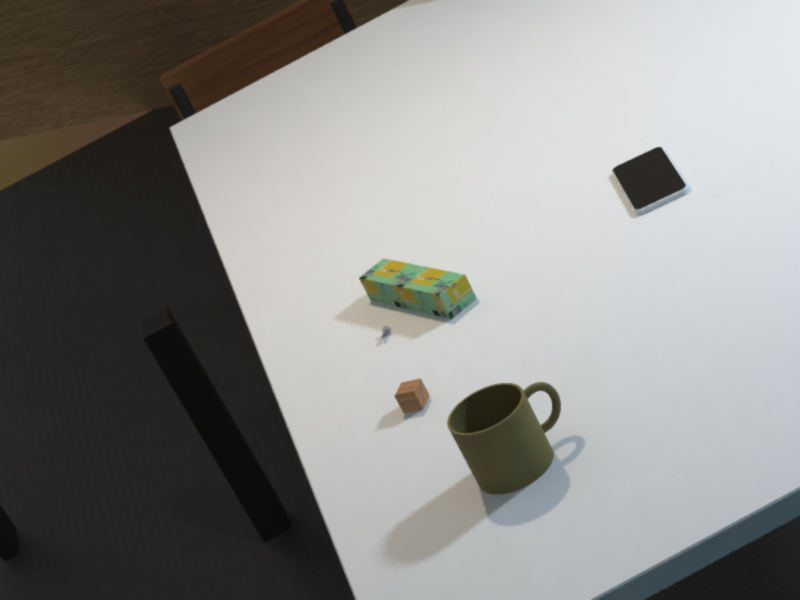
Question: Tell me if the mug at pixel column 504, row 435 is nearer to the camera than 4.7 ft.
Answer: no

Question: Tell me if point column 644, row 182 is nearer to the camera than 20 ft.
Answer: yes

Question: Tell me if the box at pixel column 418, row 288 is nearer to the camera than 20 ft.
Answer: yes

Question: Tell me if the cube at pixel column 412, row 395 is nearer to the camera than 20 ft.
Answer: yes

